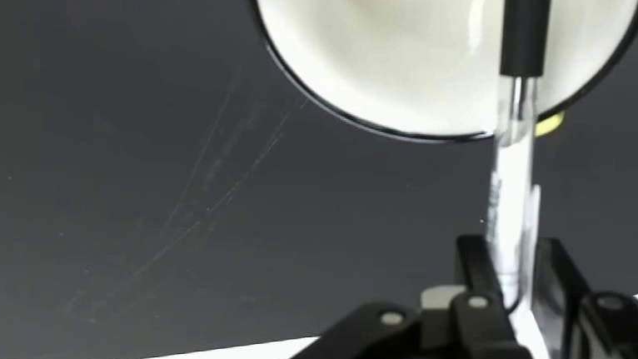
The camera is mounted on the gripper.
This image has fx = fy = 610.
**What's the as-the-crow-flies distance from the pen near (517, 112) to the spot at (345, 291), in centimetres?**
32.6 centimetres

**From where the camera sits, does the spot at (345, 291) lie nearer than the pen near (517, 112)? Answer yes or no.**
no

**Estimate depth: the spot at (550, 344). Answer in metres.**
0.138 metres

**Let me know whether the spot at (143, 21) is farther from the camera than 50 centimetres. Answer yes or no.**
no

